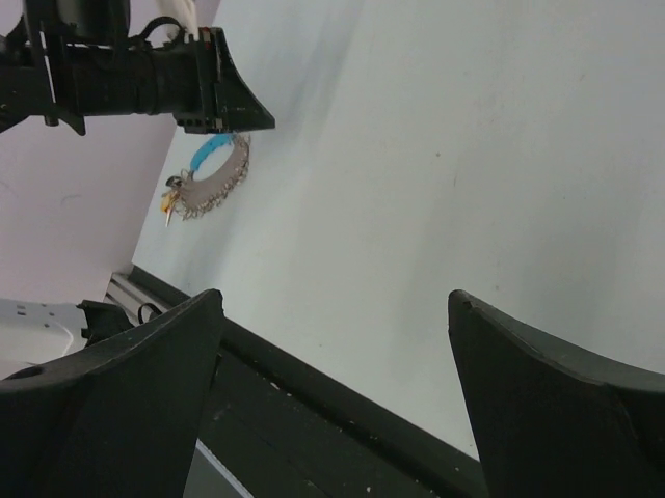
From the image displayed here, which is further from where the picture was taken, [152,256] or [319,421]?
[152,256]

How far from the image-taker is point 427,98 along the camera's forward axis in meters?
0.422

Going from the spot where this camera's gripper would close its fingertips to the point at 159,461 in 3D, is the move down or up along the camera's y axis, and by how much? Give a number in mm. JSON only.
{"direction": "down", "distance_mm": 34}

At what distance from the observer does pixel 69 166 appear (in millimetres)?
710

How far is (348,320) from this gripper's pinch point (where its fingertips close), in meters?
0.272

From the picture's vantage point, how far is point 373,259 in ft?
1.364

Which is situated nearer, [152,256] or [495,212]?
[495,212]

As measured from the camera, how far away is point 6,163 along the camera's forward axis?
64.8 cm

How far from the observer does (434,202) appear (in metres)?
0.386

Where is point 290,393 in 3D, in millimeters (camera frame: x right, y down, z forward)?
(-51, 154, 438)

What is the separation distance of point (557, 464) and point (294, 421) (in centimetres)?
38.4

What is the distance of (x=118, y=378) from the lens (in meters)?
0.079

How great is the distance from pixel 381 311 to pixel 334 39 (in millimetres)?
377

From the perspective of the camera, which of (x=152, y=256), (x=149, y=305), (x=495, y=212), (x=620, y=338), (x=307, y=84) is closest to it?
(x=620, y=338)

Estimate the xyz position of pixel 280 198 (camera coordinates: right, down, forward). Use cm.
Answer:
(-7.5, -6.9, 53.2)

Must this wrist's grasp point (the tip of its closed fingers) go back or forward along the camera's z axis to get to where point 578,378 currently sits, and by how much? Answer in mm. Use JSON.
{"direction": "back", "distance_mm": 80}

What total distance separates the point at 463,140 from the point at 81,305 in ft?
1.576

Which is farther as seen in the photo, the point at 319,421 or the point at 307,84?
the point at 307,84

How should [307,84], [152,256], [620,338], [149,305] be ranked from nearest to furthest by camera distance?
[620,338]
[307,84]
[149,305]
[152,256]

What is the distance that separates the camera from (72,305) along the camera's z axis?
0.486 metres

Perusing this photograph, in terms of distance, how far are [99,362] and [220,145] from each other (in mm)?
625

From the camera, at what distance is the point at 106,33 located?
326 mm

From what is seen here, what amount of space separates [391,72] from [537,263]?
277 millimetres

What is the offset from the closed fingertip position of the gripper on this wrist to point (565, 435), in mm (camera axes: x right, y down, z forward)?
(42, 16, -77)

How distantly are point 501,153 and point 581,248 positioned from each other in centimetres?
10.9

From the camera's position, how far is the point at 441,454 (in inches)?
12.86

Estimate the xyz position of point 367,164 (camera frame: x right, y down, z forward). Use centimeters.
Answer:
(3.3, -9.7, 45.2)
